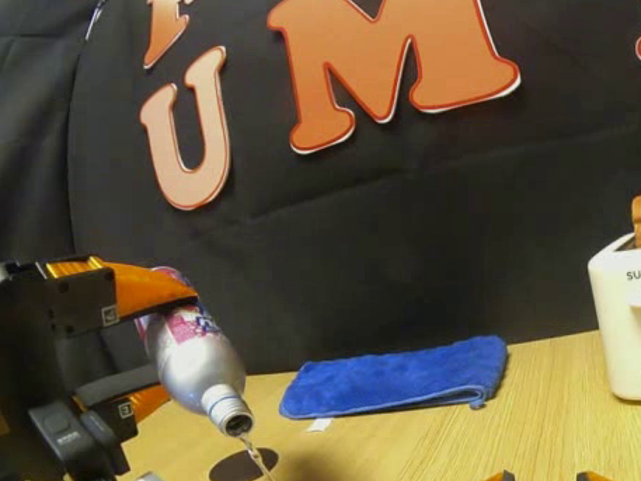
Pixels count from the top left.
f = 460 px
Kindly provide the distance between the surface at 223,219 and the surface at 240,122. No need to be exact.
204 millimeters
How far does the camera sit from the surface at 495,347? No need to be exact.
578 millimeters
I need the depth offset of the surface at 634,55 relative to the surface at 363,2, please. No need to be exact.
-208 millimeters
